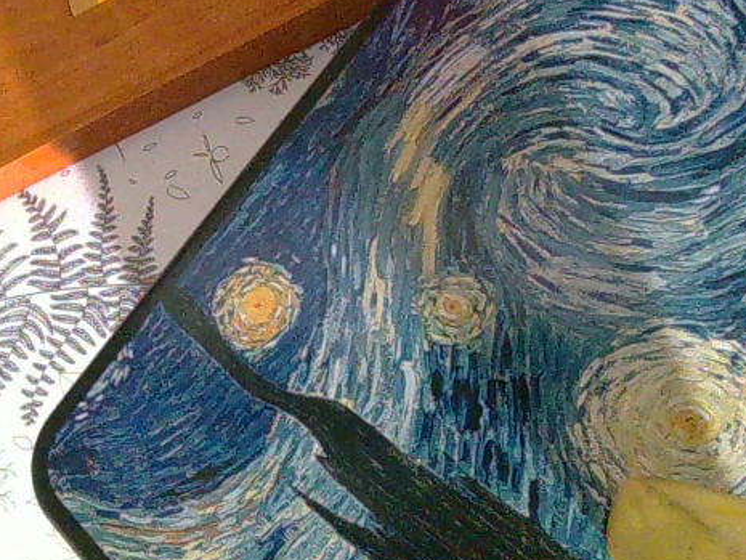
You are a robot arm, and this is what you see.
Operator: Is the smooth orange-brown wooden block at (138, 47) right of the gripper or left of it?
Robot: left
Operator: how far forward must the claw go to be level with the smooth orange-brown wooden block at (138, 47)
[cm]
Robot: 17.5
Operator: wrist view, how much up or down to line the jaws with the smooth orange-brown wooden block at (138, 47)? [cm]
Robot: up: 5.2
